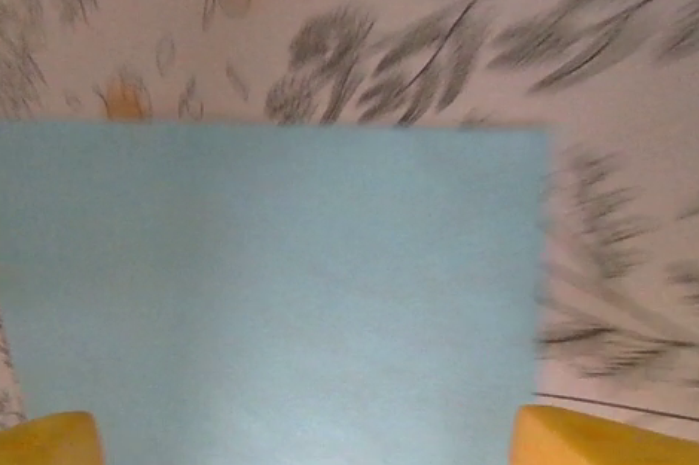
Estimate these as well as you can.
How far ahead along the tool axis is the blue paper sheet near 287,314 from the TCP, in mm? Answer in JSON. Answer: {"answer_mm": 47}
